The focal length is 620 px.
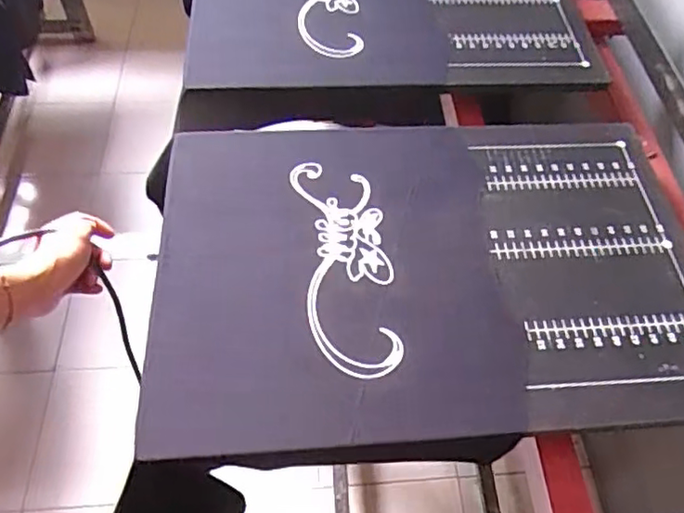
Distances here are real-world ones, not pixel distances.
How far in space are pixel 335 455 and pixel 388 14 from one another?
2.215 ft

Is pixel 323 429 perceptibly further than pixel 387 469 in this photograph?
No

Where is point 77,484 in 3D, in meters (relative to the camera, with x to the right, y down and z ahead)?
(-0.652, 0.561, 1.589)

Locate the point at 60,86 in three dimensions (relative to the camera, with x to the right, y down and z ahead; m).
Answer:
(-0.986, -0.599, 2.178)

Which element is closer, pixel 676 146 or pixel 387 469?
pixel 676 146

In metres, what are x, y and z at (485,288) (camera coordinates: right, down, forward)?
(0.158, 0.034, 0.671)

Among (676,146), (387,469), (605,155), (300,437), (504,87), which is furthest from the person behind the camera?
(387,469)

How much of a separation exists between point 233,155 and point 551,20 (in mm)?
573

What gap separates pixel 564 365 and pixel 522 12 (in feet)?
2.07

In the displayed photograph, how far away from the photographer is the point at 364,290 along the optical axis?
0.67 meters

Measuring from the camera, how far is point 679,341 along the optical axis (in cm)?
63.2

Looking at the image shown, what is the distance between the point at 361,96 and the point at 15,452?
1.32m

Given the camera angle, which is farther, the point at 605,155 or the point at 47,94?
the point at 47,94

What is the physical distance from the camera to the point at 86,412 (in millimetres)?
1592

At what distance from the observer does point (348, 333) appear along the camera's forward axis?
632 millimetres

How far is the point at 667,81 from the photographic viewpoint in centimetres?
84.8

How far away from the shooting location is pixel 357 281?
0.67m

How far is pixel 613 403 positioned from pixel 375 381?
0.23 metres

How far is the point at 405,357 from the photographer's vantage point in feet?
2.03

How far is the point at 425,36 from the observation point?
938 mm

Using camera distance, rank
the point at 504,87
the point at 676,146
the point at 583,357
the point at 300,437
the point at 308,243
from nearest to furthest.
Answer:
the point at 300,437 < the point at 583,357 < the point at 308,243 < the point at 504,87 < the point at 676,146

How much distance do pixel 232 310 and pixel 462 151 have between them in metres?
0.35

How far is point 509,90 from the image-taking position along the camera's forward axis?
2.883 feet
